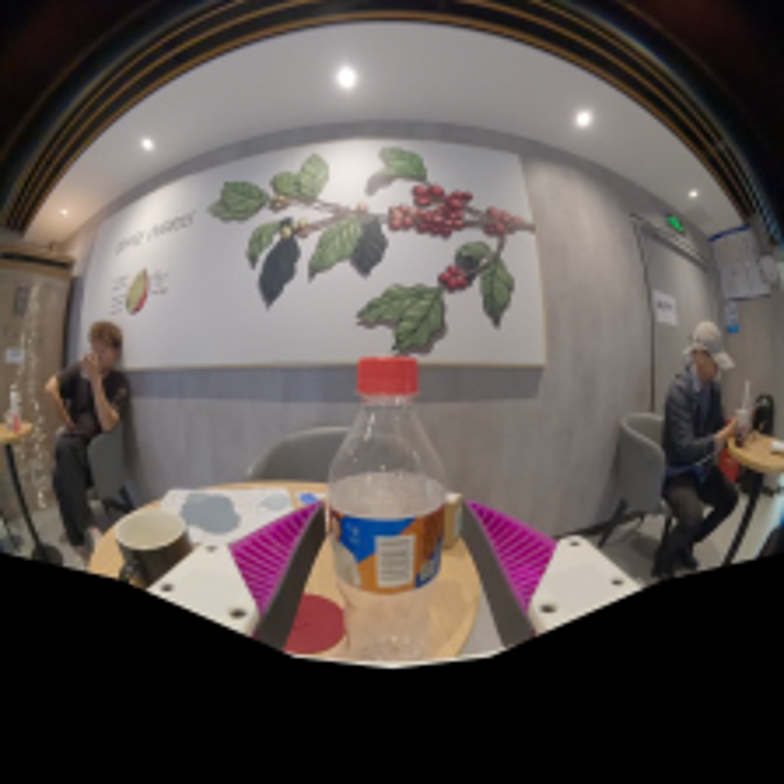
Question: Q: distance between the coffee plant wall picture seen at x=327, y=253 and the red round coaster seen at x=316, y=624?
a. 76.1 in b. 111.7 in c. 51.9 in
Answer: c

